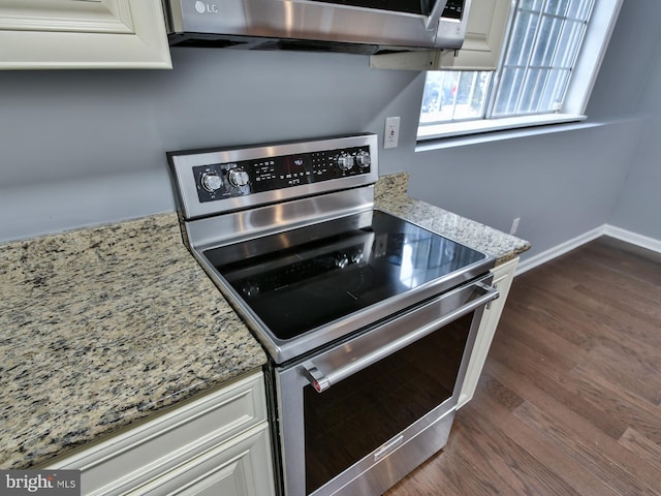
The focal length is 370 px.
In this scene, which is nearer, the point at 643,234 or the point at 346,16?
the point at 346,16

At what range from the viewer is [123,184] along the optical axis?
3.08ft

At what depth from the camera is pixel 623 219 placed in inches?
123

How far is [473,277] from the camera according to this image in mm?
983

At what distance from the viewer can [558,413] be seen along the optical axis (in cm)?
156

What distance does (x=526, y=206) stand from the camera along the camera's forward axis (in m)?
2.28

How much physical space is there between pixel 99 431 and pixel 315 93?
3.31 ft

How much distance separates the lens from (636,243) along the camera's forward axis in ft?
10.0

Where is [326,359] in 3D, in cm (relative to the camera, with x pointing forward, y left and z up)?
(73, 1, -22)

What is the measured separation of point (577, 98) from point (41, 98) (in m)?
2.97

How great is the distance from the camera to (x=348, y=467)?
40.0 inches

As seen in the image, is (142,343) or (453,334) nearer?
(142,343)

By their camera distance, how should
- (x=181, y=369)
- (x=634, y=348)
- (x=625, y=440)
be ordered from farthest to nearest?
(x=634, y=348) > (x=625, y=440) > (x=181, y=369)

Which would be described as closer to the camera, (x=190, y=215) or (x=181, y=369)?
(x=181, y=369)

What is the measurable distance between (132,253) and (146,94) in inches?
16.0

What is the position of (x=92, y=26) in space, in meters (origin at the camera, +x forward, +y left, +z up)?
(0.57, 0.37, 0.34)

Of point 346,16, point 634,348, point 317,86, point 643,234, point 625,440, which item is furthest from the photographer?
point 643,234

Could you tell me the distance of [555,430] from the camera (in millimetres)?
1487

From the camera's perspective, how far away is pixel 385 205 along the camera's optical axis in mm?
1402

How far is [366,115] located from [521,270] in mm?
1877

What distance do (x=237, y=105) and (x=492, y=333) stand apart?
3.73 ft

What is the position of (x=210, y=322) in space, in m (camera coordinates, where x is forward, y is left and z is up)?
(0.73, 0.24, -0.15)

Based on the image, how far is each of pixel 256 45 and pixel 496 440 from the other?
1600mm
